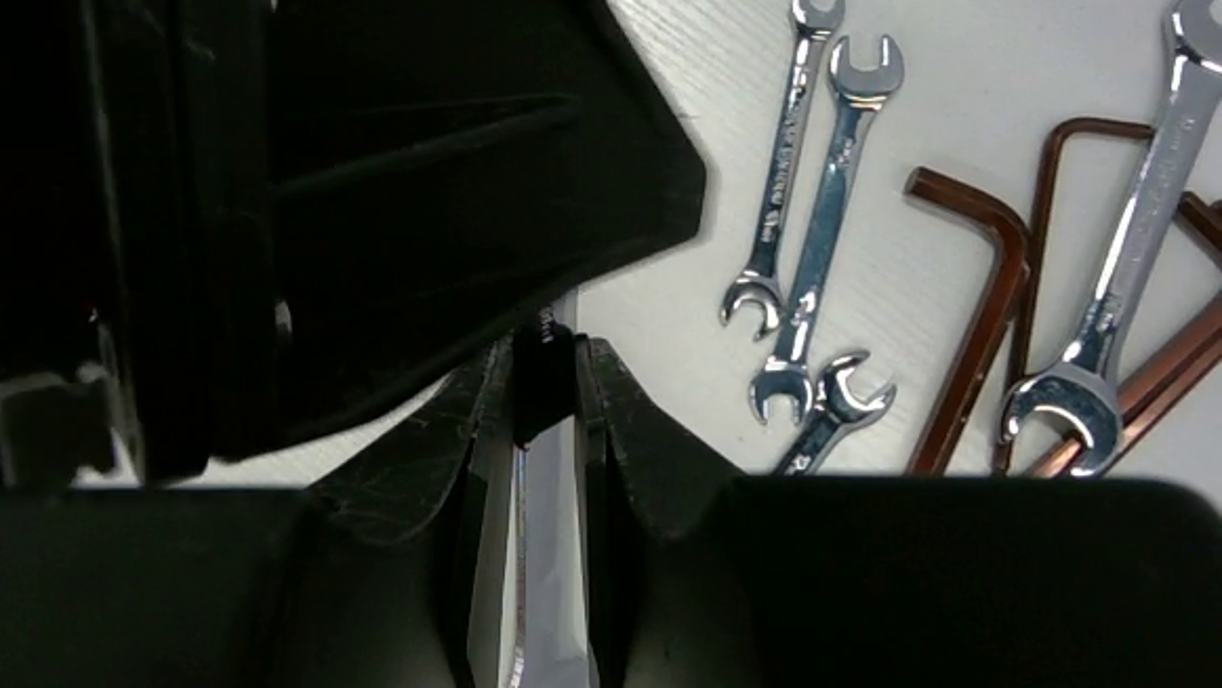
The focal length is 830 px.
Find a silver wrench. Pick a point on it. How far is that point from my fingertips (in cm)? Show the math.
Where the fingertips would meet: pixel (541, 352), depth ≈ 14.9 cm
Silver wrench: pixel (756, 282), depth ≈ 28.1 cm
Ahead = object depth - fingertip depth = 28.1 - 14.9 = 13.2 cm
Right of the fingertips ≈ 7.3 cm
Down from the fingertips ≈ -0.5 cm
Straight-line distance = √(ahead² + right² + down²) = √(13.2² + 7.3² + (-0.5)²) = 15.1 cm
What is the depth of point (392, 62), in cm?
8.7
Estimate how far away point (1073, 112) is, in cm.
27.2
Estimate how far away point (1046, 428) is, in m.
0.271
